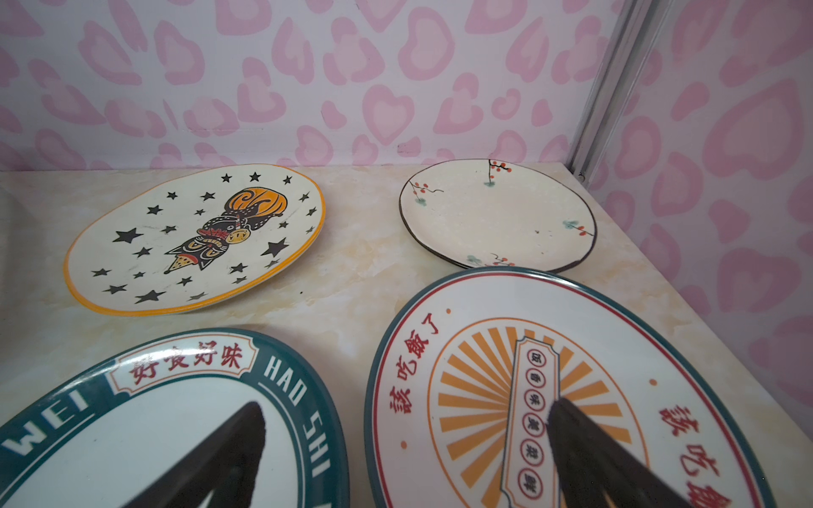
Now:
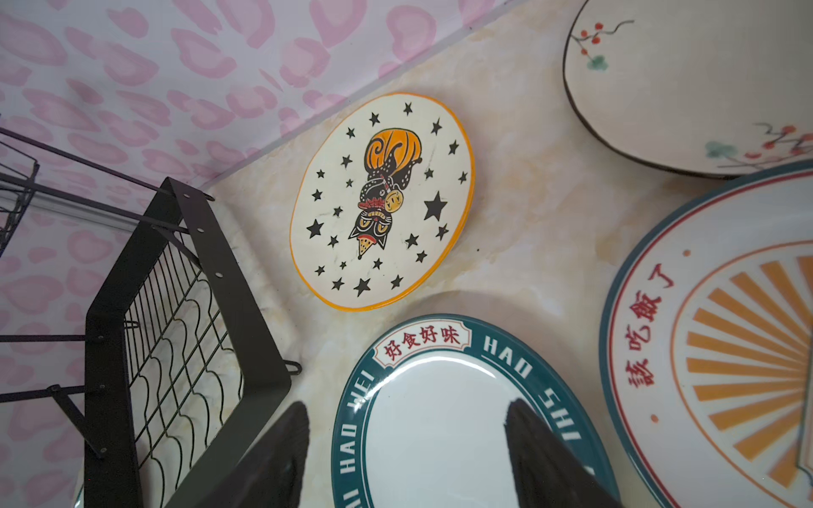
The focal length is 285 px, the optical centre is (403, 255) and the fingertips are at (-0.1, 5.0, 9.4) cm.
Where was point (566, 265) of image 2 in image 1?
[370, 316]
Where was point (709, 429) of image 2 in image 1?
[445, 458]
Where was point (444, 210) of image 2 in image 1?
[283, 250]
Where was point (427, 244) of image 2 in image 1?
[252, 271]
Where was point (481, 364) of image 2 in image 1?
[254, 394]
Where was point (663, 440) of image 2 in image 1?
[407, 466]
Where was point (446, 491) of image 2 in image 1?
out of view
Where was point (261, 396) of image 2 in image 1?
out of view
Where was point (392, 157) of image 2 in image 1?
[256, 206]
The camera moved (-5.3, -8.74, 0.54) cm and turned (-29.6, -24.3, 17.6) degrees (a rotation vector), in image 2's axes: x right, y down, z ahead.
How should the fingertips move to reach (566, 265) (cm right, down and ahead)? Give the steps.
Match in image 1: (370, 316)
Lens distortion: small
Without the rotation = (370, 316) rotated by (29.6, 24.3, -17.6) degrees = (493, 152)
Parallax in y = 152 - 265 = -113 px
Pixels from centre = 152 - 255 = -103 px
Depth = (focal length * move down - pixels from centre * move ahead) / parallax = (285 * (-8.74) - (-103) * 0.54) / (-113) = (-2490.9 - (-55.62)) / (-113) = -2435.28 / (-113) = 21.6 cm
Right of the camera = (x - centre x) * depth / focal length = (566 - 403) * 21.6 / 285 = 12.4 cm
Down from the camera = (y - centre y) * depth / focal length = (265 - 255) * 21.6 / 285 = 0.8 cm
Offset = (right, down, depth) - fingertips = (12.4, 0.8, 21.6) - (-0.1, 5.0, 9.4) = (12.5, -4.2, 12.2) cm
Between the fingers? no
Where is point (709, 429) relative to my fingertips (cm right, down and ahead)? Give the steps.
Match in image 1: (445, 458)
Lens distortion: small
Without the rotation = (445, 458) rotated by (29.6, 24.3, -17.6) degrees = (604, 263)
Parallax in y = 263 - 429 = -166 px
Pixels from centre = 263 - 255 = 8 px
Depth = (focal length * move down - pixels from centre * move ahead) / parallax = (285 * (-8.74) - 8 * 0.54) / (-166) = (-2490.9 - 4.32) / (-166) = -2495.22 / (-166) = 15.0 cm
Right of the camera ≈ 16.2 cm
Down from the camera ≈ 8.6 cm
Offset = (right, down, depth) - fingertips = (16.2, 8.6, 15.0) - (-0.1, 5.0, 9.4) = (16.3, 3.6, 5.6) cm
Between the fingers? no
